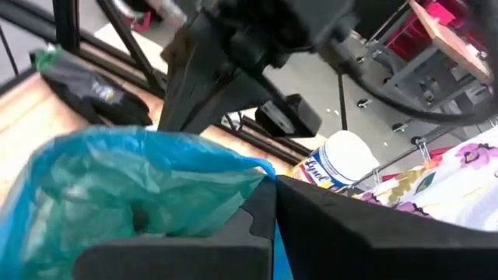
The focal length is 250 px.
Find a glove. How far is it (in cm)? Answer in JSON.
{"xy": [85, 89], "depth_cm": 51.4}
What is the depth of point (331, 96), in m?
2.76
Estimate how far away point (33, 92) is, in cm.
49.5
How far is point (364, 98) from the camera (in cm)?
299.9
